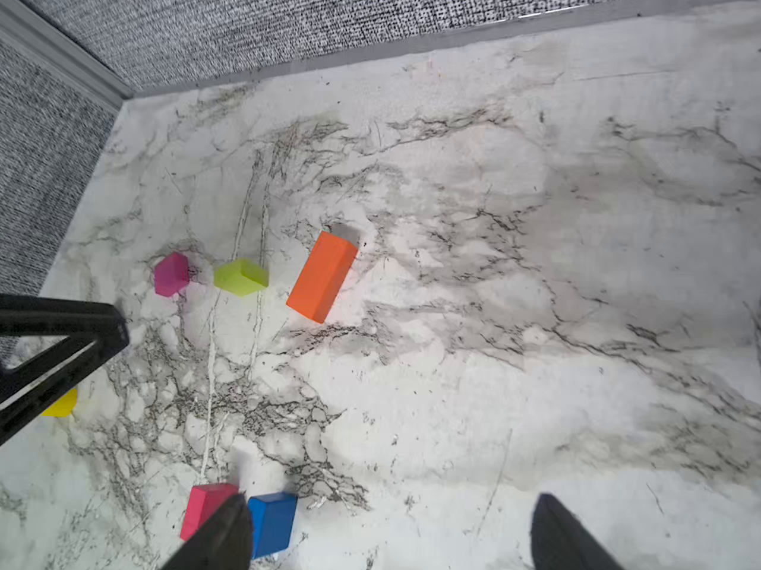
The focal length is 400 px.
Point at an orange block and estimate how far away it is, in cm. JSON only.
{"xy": [331, 258], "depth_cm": 29.1}
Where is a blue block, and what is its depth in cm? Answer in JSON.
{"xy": [272, 508], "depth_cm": 24.5}
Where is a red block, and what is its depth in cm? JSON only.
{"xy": [208, 496], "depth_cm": 26.5}
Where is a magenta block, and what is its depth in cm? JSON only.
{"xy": [173, 278], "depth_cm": 37.4}
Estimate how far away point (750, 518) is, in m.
0.17
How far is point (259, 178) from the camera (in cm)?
38.2
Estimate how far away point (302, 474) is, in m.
0.27
